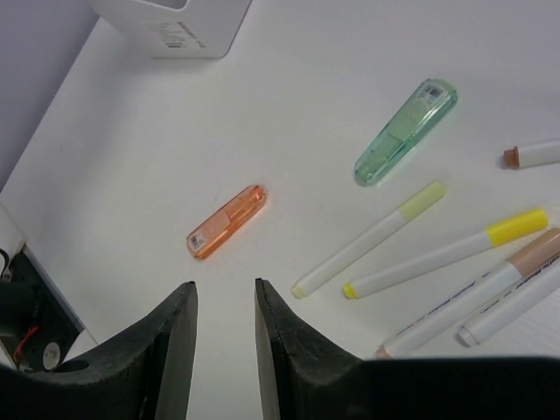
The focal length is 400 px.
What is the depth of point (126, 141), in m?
0.48
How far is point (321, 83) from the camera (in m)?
0.34
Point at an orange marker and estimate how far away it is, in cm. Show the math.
Position in the image: (215, 230)
Edges: (190, 251), (264, 188)
Apparent size = sqrt((264 - 190)**2 + (251 - 188)**2) = 97 px
Actual size ~ 8.4 cm
Depth = focal length * actual size / apparent size = 400 * 8.4 / 97 = 34.6 cm
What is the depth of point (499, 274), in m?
0.22
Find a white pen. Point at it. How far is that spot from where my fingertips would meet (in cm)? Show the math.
Where the fingertips would meet: at (225, 289), depth ~ 14.9 cm
White pen: at (413, 207), depth ~ 26.0 cm
Ahead = object depth - fingertip depth = 26.0 - 14.9 = 11.1 cm
Right of the fingertips ~ 11.9 cm
Down from the fingertips ~ -3.9 cm
Total distance = sqrt(ahead**2 + right**2 + down**2) = sqrt(11.1**2 + 11.9**2 + (-3.9)**2) = 16.7 cm
